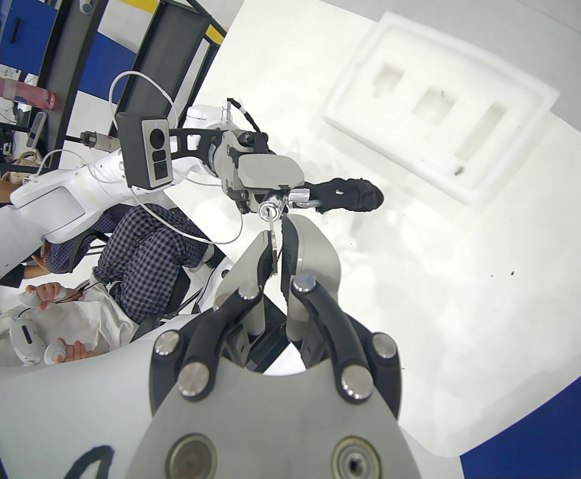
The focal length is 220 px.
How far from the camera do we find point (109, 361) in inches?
13.28

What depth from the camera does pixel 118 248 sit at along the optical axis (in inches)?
33.94

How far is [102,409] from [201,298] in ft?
2.344

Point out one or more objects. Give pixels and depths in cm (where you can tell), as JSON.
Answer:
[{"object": "white foam tray", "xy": [435, 105], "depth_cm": 33.7}, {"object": "keyhole", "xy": [268, 209], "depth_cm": 17.1}, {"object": "key", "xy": [271, 228]}]

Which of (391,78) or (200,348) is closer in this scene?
(200,348)

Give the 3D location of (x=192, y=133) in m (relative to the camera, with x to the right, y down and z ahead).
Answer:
(-0.109, -0.117, 0.255)

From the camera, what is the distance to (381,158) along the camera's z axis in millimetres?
406

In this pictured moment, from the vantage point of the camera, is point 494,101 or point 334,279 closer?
point 334,279

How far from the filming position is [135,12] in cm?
148.3

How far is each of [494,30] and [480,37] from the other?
0.027 meters

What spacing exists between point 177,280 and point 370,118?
0.870 meters

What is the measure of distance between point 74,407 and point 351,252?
485 mm

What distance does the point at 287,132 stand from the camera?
48.0 cm

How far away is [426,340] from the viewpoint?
397mm

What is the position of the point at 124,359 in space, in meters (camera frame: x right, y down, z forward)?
(-0.270, 0.218, 0.353)

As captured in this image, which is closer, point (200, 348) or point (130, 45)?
point (200, 348)

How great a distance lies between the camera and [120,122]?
0.185 m

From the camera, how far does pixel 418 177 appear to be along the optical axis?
383 mm
